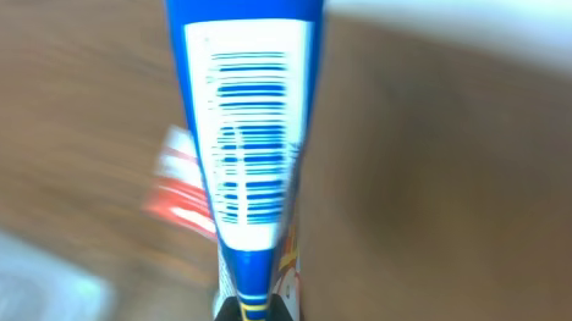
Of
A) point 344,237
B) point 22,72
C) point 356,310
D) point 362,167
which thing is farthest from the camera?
point 22,72

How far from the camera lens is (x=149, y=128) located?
423 millimetres

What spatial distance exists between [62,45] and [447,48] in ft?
1.47

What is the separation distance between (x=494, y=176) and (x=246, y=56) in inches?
16.32

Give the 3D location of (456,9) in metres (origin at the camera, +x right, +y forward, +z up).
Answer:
(0.177, 0.437, 0.158)

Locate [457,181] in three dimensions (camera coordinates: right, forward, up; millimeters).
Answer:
(172, 414, -22)

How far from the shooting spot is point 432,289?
0.38m

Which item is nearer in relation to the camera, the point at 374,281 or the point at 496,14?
the point at 374,281

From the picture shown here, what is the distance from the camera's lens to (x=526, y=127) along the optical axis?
17.21 inches

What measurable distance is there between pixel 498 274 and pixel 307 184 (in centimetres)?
19.7

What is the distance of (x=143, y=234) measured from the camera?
38.3 cm

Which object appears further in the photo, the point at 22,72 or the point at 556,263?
the point at 22,72

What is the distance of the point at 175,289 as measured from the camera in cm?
36.5

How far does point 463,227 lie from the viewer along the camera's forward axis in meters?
0.40

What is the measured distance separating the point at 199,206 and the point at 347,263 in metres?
0.15

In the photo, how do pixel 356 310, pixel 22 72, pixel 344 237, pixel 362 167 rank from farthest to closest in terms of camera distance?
pixel 22 72 → pixel 362 167 → pixel 344 237 → pixel 356 310

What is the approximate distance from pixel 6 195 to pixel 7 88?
0.431 ft

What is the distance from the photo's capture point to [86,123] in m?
0.42

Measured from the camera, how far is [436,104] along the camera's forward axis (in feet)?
1.46

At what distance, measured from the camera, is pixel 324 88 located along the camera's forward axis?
17.58 inches

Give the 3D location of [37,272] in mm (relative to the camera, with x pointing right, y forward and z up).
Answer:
(-246, 365, -111)

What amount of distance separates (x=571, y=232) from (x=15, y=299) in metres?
0.54

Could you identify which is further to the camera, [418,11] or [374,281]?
[418,11]
